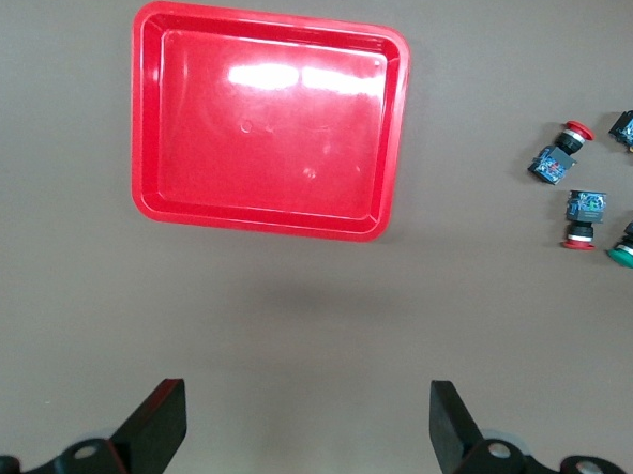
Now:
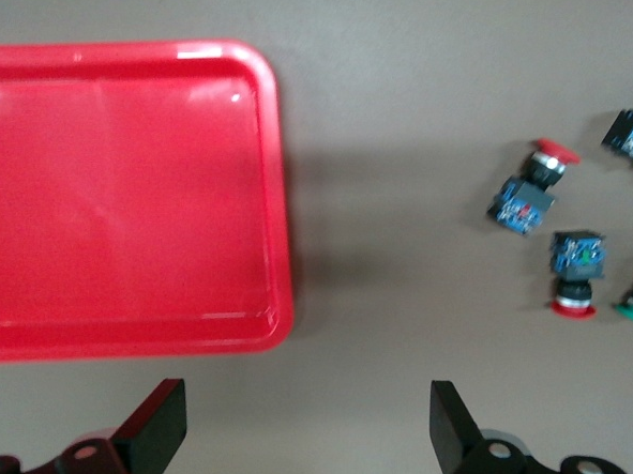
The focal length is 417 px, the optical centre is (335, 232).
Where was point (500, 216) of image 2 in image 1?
[537, 168]
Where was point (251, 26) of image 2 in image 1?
[396, 23]
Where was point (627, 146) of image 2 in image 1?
[625, 132]
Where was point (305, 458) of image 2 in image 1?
[370, 341]
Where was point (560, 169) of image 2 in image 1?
[581, 140]
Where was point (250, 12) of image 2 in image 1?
[397, 14]
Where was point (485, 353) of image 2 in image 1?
[513, 274]
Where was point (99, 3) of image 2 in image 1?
out of view
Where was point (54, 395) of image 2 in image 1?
[200, 262]
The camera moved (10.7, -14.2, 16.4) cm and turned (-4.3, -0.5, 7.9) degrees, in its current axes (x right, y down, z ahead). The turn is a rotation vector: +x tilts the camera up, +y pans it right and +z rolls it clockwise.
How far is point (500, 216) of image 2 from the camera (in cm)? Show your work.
Same point in image 1: (537, 168)
Lens distortion: small
With the camera's turn undone = (537, 168) rotated by (4.3, 0.5, -7.9) degrees = (532, 107)
Shift in y = 107 − 216 = -109 px
Pixels from centre = 107 − 232 = -125 px
Depth = (focal length × move down − pixels from centre × move ahead) / shift = (417 × (-14.2) − (-125) × 16.4) / (-109) = (-5921.4 − (-2050)) / (-109) = -3871.4 / (-109) = 35.5 cm
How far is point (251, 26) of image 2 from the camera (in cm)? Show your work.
Same point in image 1: (396, 23)
Lens distortion: small
With the camera's turn undone = (396, 23) rotated by (4.3, 0.5, -7.9) degrees = (370, -25)
Shift in x = 370 − 251 = 119 px
Pixels from centre = 370 − 335 = 35 px
Depth = (focal length × move right − pixels from centre × move ahead) / shift = (417 × 10.7 − 35 × 16.4) / 119 = (4461.9 − 574) / 119 = 3887.9 / 119 = 32.7 cm
